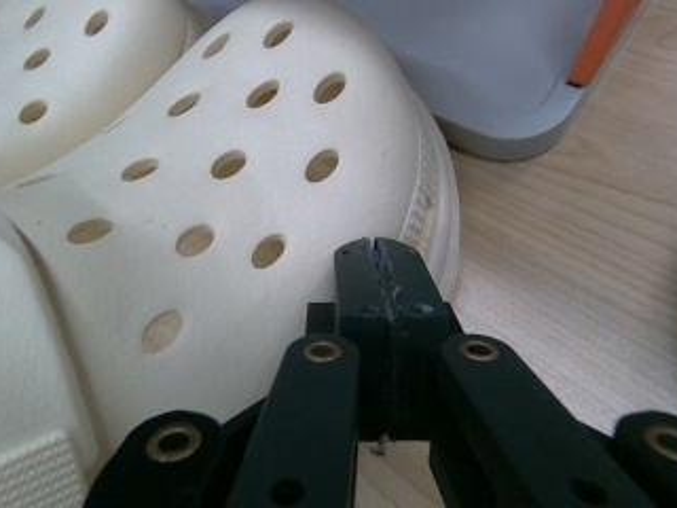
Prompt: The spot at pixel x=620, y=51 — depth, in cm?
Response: Estimated at 17.2 cm.

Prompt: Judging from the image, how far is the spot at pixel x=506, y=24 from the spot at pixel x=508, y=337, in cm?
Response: Approximately 11.9 cm.

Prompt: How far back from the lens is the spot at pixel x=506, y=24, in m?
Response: The spot at pixel x=506, y=24 sits about 0.176 m away.

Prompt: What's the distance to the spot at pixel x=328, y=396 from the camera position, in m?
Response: The spot at pixel x=328, y=396 sits about 0.061 m away.

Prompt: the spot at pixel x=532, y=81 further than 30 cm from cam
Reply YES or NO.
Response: NO.

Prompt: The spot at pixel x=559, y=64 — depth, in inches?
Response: About 6.4 in from the camera.

